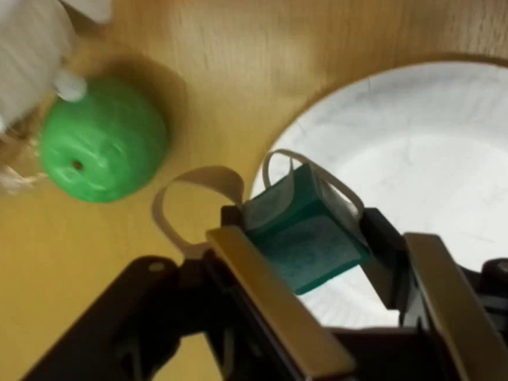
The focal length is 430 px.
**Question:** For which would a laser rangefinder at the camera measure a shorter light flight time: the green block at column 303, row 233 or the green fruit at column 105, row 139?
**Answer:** The green block.

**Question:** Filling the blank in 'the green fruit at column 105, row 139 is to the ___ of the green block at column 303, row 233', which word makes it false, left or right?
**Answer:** Right.

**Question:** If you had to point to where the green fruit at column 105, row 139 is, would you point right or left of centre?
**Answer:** Left.

